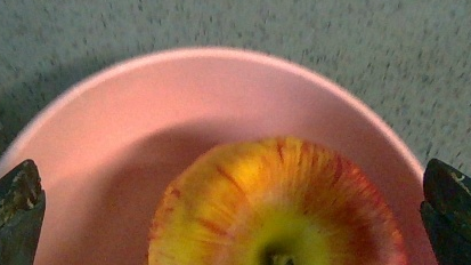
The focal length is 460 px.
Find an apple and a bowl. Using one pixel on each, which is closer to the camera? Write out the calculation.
Apple: at (277, 241), depth ≈ 11.1 cm
Bowl: at (105, 145), depth ≈ 14.8 cm
Comparison: 11.1 < 14.8
Closer to the camera: apple
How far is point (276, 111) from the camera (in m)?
0.155
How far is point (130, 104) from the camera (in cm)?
14.5
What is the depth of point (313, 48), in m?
0.222
